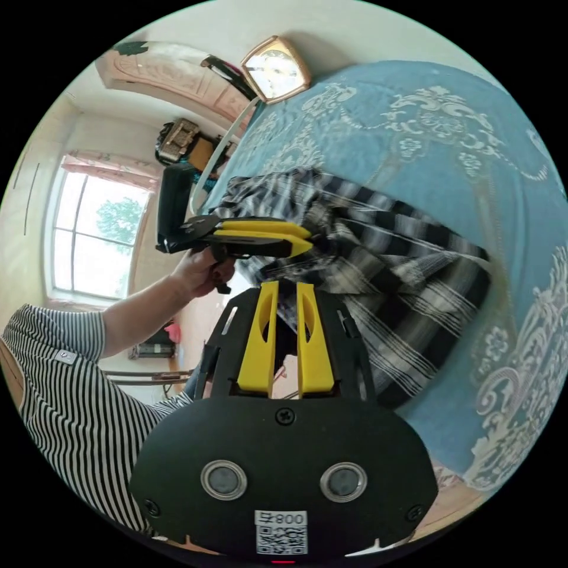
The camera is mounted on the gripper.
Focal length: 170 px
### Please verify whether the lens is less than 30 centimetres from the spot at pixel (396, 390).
yes

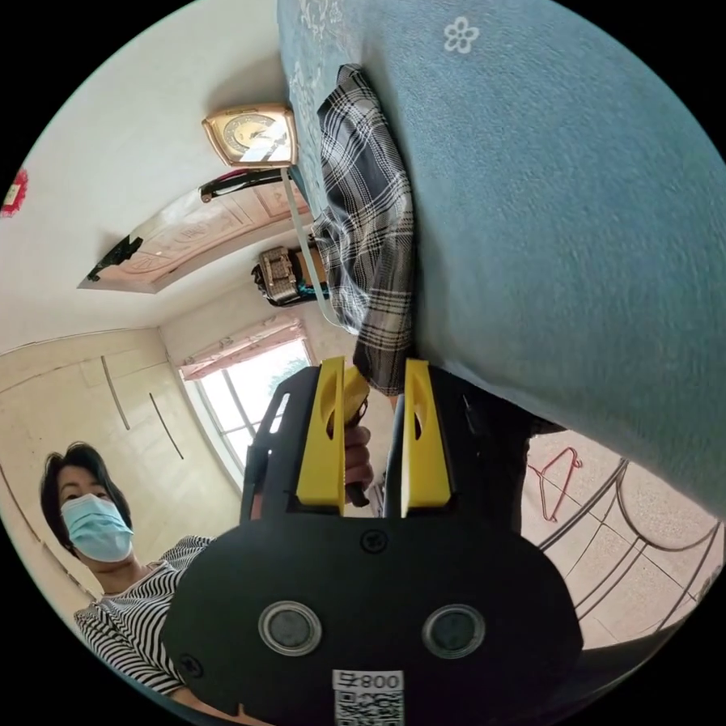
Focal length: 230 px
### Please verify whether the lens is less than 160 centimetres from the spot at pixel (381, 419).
no

